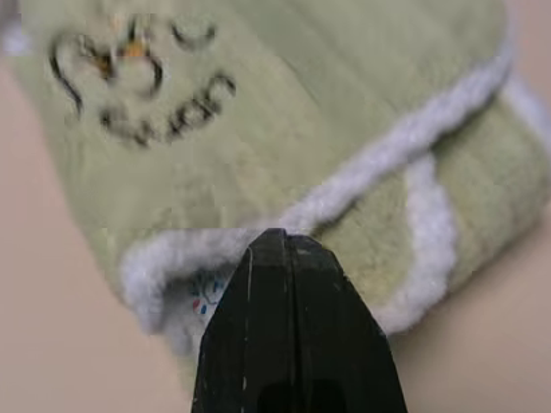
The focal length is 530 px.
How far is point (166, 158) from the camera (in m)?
0.134
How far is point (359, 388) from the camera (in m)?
0.076
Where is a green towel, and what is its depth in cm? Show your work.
Position in the image: (303, 78)
Endpoints: (70, 204), (504, 14)
Apparent size = sqrt((504 - 70)**2 + (204 - 14)**2) = 474 px
Physical size ~ 12.0 cm
Distance = focal length * physical size / apparent size = 530 * 12.0 / 474 = 13.4 cm
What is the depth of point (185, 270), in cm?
12.3
